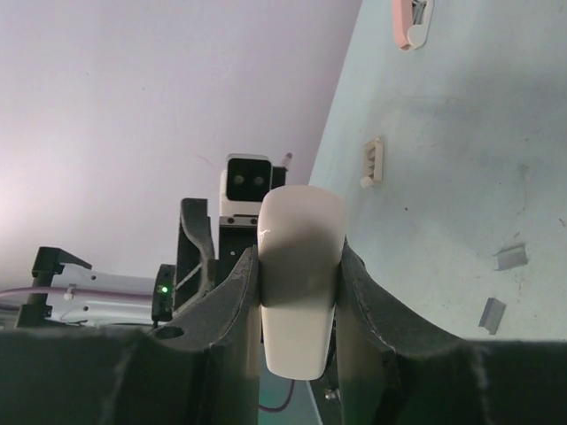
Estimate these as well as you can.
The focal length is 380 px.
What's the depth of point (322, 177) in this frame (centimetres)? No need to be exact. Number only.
72
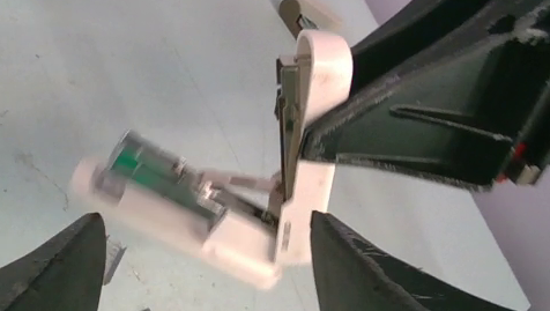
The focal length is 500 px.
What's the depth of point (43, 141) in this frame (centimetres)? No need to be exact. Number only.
27
